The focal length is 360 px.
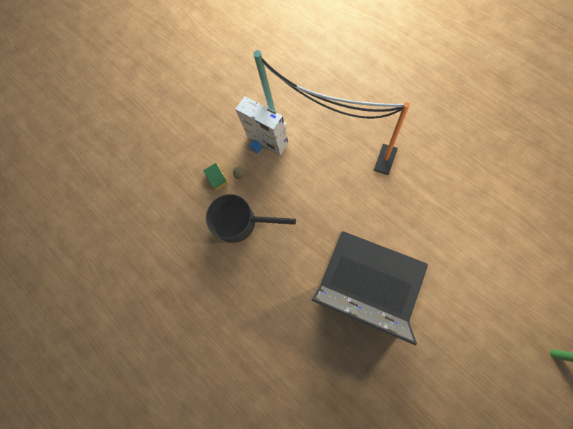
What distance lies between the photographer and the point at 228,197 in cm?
137.5

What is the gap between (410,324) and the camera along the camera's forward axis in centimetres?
124.9

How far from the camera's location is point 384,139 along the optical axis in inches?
56.85

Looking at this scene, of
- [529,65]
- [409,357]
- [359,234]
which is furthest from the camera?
[529,65]

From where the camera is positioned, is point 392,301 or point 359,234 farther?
point 359,234

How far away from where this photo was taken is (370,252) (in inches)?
51.88

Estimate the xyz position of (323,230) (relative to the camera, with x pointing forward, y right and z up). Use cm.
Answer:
(137.0, 14.0, -6.1)

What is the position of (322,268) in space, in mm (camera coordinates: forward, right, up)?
(1332, 134, -200)

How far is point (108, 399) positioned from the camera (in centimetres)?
128.7

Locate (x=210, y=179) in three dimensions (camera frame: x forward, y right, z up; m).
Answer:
(1.439, -0.302, 0.142)

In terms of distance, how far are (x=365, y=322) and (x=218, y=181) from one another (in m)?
0.768

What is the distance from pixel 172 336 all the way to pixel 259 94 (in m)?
1.041

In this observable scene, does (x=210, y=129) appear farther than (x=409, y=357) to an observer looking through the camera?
Yes

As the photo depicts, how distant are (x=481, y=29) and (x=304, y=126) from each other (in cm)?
86.4

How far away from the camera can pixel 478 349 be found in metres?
1.206

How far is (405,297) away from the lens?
1263mm

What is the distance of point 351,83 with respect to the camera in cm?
152.8

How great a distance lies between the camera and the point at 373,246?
4.340 feet

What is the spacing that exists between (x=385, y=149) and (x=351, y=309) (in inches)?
25.42

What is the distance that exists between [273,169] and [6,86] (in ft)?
4.506

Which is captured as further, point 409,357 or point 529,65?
point 529,65

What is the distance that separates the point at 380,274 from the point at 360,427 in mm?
506

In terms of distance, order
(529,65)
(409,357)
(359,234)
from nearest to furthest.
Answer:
(409,357) → (359,234) → (529,65)
